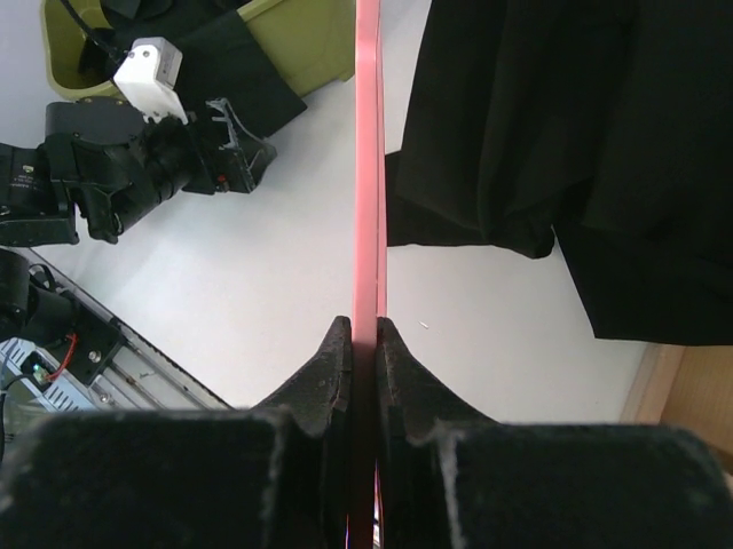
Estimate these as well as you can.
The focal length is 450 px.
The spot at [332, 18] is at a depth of 524 millimetres.
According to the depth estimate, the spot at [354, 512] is 93 millimetres from the camera.
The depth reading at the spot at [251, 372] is 486 millimetres.
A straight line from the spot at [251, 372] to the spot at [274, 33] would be 378 millimetres long.
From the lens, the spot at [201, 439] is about 33 millimetres away.
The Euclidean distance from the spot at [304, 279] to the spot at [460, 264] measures 177 millimetres.
